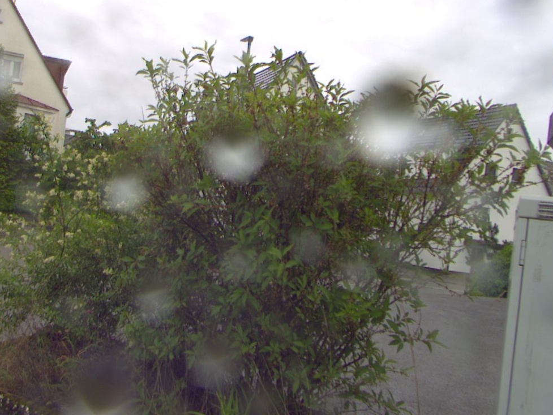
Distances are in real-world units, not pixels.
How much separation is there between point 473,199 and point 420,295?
44 cm

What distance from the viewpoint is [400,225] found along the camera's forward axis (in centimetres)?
290

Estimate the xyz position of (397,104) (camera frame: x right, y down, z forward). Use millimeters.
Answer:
(529, -449, 2667)

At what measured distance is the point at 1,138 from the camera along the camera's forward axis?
23.4 m

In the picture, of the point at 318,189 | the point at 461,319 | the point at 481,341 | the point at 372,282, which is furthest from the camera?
the point at 461,319

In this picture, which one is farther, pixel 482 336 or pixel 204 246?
pixel 482 336

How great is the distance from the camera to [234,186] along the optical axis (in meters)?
2.48

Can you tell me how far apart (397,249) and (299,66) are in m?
0.88

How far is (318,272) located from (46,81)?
27.6 meters

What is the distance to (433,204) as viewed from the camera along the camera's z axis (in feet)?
8.46

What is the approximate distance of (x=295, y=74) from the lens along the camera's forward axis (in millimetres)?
2285

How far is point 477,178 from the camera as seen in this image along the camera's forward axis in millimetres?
2485

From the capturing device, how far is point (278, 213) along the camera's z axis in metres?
2.16

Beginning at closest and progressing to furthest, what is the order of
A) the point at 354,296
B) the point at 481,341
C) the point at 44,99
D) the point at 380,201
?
the point at 380,201 → the point at 354,296 → the point at 481,341 → the point at 44,99

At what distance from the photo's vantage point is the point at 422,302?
8.95 feet

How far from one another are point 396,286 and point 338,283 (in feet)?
0.91

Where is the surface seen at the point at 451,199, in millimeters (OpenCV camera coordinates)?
(712, -34, 2509)

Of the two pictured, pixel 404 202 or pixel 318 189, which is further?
pixel 404 202

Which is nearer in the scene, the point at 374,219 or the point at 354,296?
the point at 374,219

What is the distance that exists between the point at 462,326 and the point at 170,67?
6.85 metres

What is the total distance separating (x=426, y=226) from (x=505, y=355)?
178 inches

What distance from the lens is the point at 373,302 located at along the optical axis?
2849mm

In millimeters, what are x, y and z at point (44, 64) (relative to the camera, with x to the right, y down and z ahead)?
(-11569, -6931, 26481)
